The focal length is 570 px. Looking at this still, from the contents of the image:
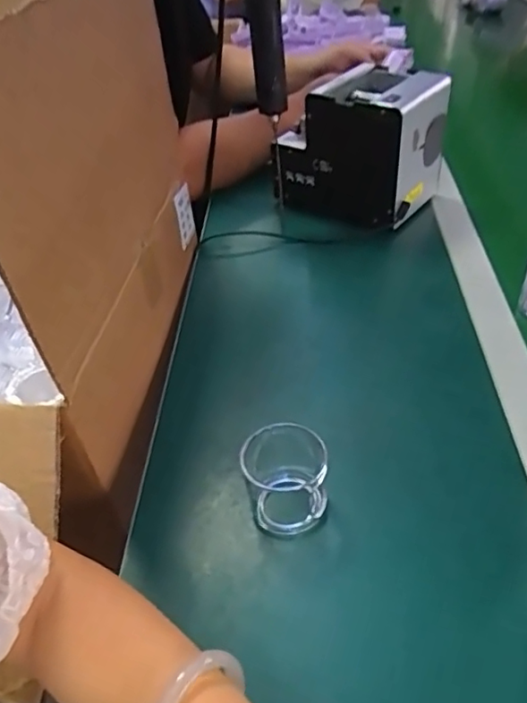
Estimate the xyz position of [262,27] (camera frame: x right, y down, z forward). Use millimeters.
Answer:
(1, -344, 644)

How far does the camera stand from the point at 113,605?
0.310m

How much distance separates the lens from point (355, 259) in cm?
68.5

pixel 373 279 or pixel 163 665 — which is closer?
pixel 163 665

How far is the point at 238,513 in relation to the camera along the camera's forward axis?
41.3cm

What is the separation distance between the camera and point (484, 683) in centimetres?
30.7

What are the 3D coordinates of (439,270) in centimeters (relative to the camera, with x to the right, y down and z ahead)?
(19.5, -8.8, 62.7)

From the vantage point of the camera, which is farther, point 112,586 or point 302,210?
point 302,210

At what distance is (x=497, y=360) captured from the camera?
53.9 centimetres

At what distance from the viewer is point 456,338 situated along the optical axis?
53.7 centimetres

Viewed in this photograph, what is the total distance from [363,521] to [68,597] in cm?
21.1

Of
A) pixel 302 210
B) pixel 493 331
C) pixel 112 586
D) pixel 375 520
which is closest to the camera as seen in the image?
pixel 112 586

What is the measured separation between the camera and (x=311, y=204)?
75.7 centimetres

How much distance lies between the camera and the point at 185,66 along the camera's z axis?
1.155 metres

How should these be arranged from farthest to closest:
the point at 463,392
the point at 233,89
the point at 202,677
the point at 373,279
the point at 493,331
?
the point at 233,89 > the point at 373,279 > the point at 493,331 > the point at 463,392 > the point at 202,677

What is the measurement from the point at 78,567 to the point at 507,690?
261 mm

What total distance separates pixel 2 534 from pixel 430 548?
0.898 ft

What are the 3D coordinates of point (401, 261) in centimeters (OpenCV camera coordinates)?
(15.9, -10.2, 65.6)

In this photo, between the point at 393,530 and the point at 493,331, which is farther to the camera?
the point at 493,331

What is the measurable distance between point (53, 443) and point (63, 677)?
0.487ft

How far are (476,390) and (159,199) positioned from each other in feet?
1.119

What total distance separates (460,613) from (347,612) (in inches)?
2.81

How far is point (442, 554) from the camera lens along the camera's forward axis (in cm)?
37.6
